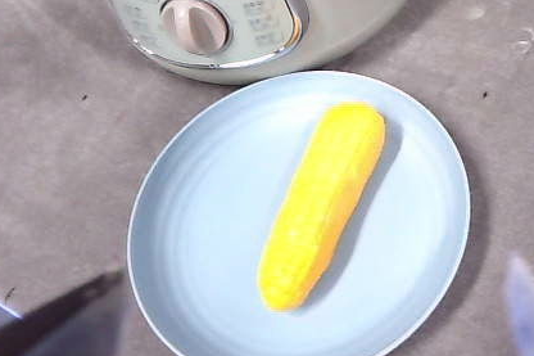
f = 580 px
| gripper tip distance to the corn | 7.1 inches |
